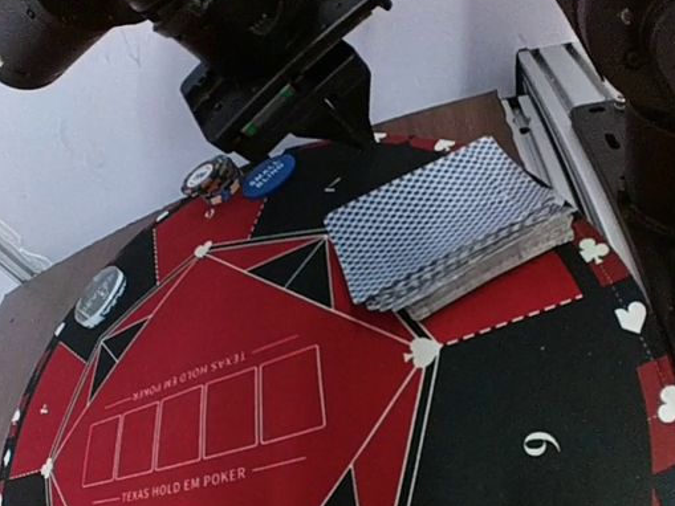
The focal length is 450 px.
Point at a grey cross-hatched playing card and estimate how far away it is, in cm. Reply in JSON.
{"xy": [418, 225], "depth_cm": 20.9}
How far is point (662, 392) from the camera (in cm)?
14.8
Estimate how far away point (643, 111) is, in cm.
13.4
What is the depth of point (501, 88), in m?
0.352
